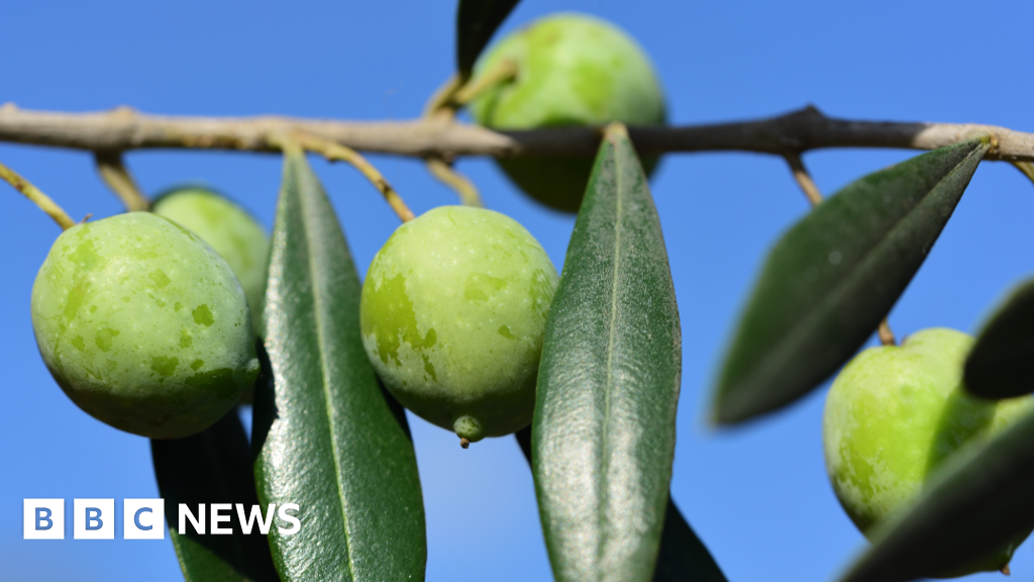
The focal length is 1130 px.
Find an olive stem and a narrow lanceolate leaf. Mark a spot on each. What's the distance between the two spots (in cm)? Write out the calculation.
Olive stem: at (816, 200), depth ≈ 13.3 cm
Narrow lanceolate leaf: at (330, 411), depth ≈ 11.7 cm
Difference in the image plane ≈ 5.9 cm
Depth difference = 13.3 - 11.7 = 1.6 cm
Distance = √(difference in the image plane² + depth difference²) = √(5.9² + 1.6²) = 6.1 cm
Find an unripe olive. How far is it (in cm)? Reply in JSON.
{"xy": [459, 318], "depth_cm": 10.9}
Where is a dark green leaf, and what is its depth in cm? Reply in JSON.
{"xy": [837, 280], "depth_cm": 9.2}
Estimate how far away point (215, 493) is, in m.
0.122
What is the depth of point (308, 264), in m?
0.128
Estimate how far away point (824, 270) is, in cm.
9.1
